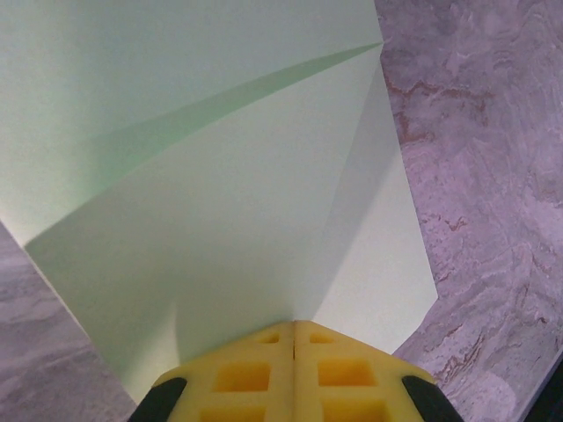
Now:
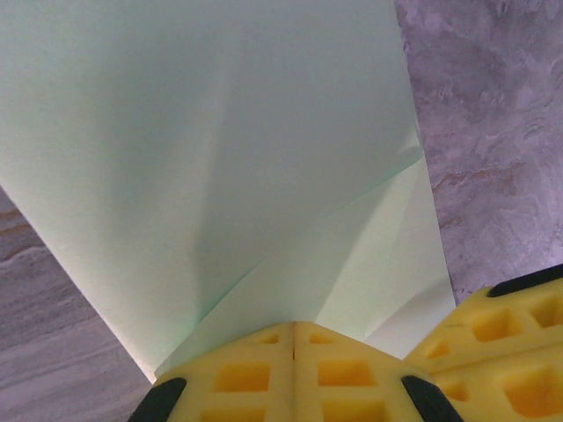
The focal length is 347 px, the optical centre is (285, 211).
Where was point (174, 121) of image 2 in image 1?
out of view
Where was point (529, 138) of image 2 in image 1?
[498, 69]
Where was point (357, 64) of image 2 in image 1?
out of view
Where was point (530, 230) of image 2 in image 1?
[504, 170]
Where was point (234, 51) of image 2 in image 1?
out of view
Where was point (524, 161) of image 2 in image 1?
[495, 92]
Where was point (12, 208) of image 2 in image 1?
out of view
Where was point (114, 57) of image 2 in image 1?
out of view
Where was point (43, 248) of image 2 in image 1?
out of view
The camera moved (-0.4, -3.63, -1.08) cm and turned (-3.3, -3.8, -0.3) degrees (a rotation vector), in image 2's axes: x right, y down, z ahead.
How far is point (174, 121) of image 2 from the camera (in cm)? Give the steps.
Same point in image 1: out of view, so can't triangulate
Estimated depth ≈ 6.9 cm
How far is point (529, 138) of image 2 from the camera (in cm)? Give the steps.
Same point in image 1: (498, 69)
Lens distortion: small
Corrected for the turn = (498, 69) rotated by (3.3, 3.8, 0.3) degrees = (538, 39)
Disparity in y = 39 - 138 = -99 px
Pixels from centre = 39 - 211 = -172 px
Depth = (focal length × move down - pixels from centre × move ahead) / disparity = (347 × (-3.63) - (-172) × (-1.08)) / (-99) = (-1259.61 - 185.76) / (-99) = -1445.37 / (-99) = 14.6 cm
